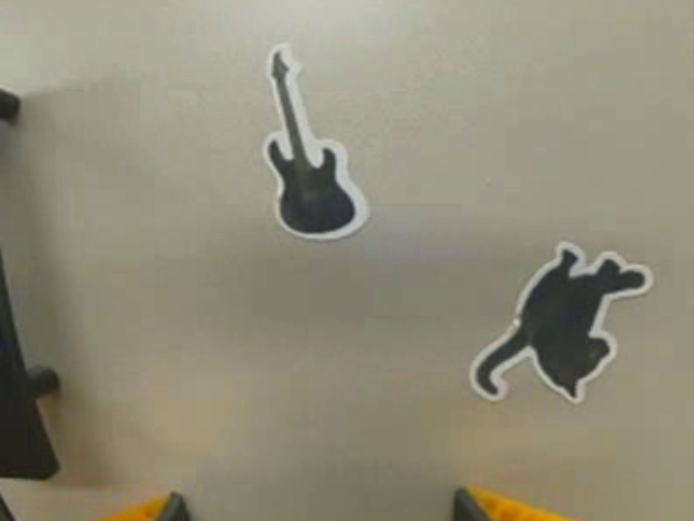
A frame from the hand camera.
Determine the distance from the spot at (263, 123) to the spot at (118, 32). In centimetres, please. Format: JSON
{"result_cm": 6.1}

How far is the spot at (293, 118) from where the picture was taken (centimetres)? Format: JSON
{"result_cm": 15.3}

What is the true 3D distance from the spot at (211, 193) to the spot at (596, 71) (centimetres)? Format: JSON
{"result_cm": 12.8}

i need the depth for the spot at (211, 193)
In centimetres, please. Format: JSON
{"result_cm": 15.1}

